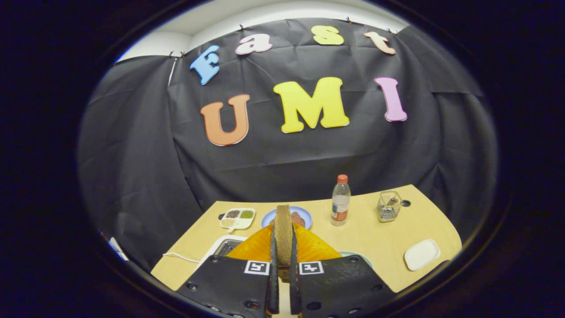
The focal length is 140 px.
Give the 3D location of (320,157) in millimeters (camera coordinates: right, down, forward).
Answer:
(181, -26, 755)

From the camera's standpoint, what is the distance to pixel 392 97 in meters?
0.559

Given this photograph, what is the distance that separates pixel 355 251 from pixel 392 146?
0.685 m

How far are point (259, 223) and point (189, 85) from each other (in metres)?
1.097

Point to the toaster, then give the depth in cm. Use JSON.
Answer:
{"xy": [225, 247], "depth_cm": 26.7}

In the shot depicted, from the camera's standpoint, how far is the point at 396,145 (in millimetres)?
658

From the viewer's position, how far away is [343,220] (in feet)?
1.500

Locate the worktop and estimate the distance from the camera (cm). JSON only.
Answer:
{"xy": [375, 239], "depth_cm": 34.6}

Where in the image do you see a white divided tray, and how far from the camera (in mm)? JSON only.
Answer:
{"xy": [238, 218], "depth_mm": 579}

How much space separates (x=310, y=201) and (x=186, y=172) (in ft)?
2.744

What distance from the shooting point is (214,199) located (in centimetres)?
88.7

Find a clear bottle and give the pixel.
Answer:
(340,200)

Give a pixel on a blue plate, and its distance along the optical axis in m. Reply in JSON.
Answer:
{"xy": [304, 216], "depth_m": 0.553}

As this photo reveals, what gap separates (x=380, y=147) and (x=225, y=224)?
92.0 cm

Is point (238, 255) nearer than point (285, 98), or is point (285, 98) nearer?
point (238, 255)

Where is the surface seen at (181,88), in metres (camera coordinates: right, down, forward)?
(-0.755, -0.603, 0.656)

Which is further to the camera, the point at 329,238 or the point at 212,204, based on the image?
the point at 212,204

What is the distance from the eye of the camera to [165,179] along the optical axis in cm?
64.5

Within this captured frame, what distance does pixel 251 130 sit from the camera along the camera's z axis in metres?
0.761

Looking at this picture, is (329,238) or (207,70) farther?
(207,70)

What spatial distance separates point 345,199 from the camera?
42.9 centimetres

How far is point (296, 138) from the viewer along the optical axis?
75.1 centimetres

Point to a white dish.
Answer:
[421,254]
